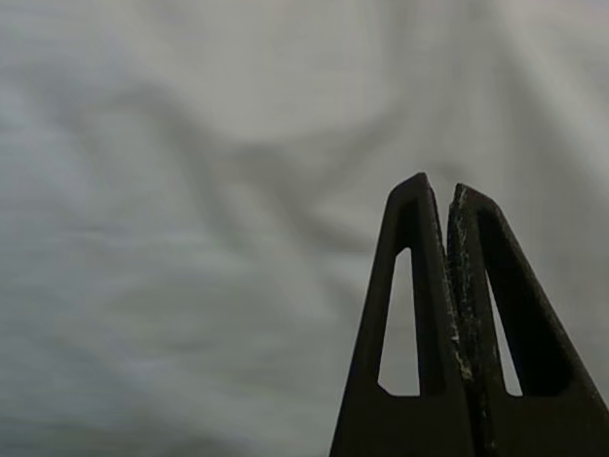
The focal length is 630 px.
**Tell me: point (593,352) or point (10,124), which is nearer the camera?**
point (593,352)

**please estimate depth for point (197,201)
I need it in mm.**
303

**What distance is point (10,66) from the camera at? I need it in mm.**
326

**How far apart are point (593,352) and point (10,124) in real space, point to point? I need it in mm.**
292

**How much distance separates the camera from point (168,309)? I need it in mm.**
313

**is the camera less than 200 millimetres away from point (265,93)
Yes or no?**
No.

